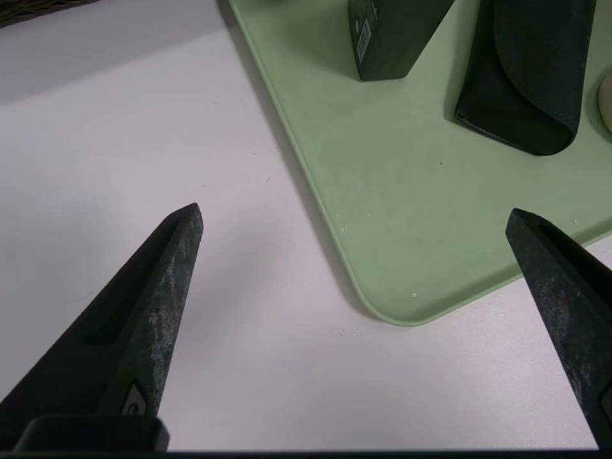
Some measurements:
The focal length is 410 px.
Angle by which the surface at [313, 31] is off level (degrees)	0
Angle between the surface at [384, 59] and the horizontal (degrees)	90
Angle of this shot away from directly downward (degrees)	8
